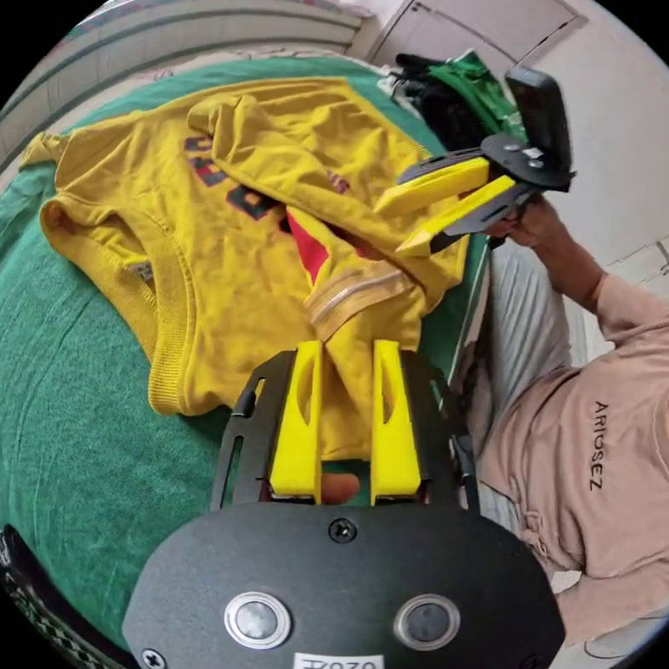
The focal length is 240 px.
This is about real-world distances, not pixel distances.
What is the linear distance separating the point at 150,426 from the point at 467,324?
340 millimetres

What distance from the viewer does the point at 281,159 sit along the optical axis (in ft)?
0.71

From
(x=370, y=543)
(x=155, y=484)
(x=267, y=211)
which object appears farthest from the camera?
(x=267, y=211)

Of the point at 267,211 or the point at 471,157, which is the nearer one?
the point at 471,157

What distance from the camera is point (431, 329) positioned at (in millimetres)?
241

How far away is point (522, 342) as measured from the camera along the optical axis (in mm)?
352

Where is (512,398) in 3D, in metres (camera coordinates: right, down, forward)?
(0.336, 0.117, 0.364)

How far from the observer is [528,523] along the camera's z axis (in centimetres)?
18.2

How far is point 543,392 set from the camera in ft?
0.88

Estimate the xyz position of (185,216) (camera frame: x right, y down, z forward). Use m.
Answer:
(-0.139, -0.110, 0.184)

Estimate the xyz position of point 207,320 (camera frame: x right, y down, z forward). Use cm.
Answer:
(-8.7, -1.0, 15.2)

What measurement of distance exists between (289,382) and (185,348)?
0.304 ft

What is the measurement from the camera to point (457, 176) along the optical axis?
0.15 meters

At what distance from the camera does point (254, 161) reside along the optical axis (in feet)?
0.71

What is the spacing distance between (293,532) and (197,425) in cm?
14.3

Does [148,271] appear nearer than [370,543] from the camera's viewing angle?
No

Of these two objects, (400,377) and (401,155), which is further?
(401,155)

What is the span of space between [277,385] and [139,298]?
0.16 m

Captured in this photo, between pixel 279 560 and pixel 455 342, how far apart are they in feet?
0.86

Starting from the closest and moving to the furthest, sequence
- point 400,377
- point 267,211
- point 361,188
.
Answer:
1. point 400,377
2. point 267,211
3. point 361,188

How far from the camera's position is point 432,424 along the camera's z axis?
0.08 m

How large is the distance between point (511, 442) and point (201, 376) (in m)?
0.39

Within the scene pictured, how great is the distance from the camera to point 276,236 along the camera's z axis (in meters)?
0.21
